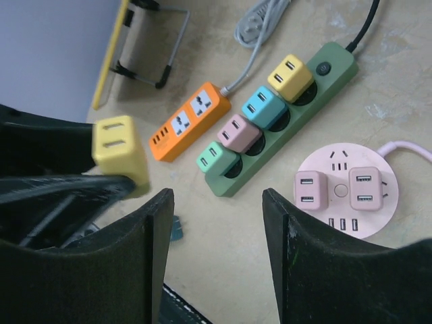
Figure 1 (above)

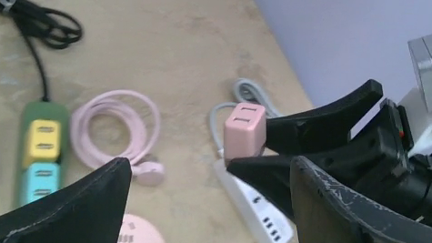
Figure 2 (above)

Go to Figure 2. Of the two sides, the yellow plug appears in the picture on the left.
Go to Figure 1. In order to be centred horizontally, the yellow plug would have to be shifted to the left.
